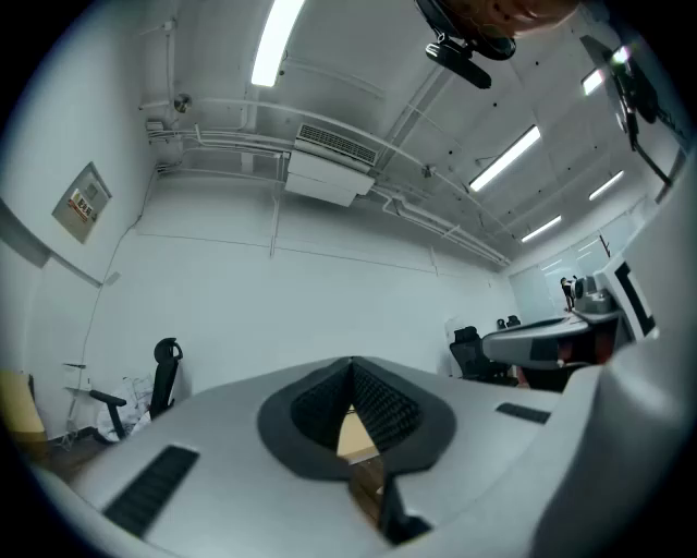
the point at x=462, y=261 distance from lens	130 in.
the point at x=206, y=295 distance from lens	45 in.
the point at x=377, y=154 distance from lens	59 in.
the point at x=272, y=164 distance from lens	69 in.
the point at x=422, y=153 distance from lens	77 in.
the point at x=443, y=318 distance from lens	91 in.
